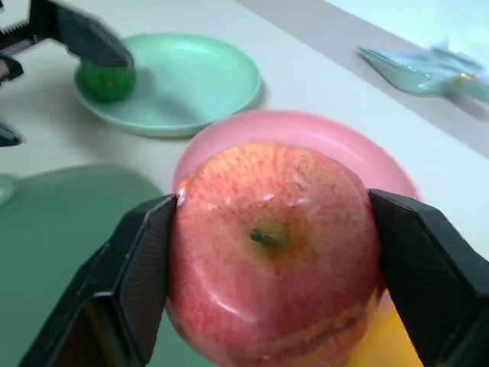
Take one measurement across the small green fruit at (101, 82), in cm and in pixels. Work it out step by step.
Real size ≈ 5.5 cm
Opposite edges: (75, 79), (133, 87)
Apparent size = √((133 − 75)² + (87 − 79)²) = 59 px
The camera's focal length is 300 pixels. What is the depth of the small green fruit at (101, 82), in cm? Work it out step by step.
Depth = focal length × real size ÷ apparent size = 300 × 5.5 ÷ 59 = 28.0 cm
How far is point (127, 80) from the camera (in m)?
0.301
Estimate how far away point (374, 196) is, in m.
0.090
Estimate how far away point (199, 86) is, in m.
0.351
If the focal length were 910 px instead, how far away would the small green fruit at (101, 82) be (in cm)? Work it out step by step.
Depth = focal length × real size ÷ apparent size = 910 × 5.5 ÷ 59 = 84.8 cm
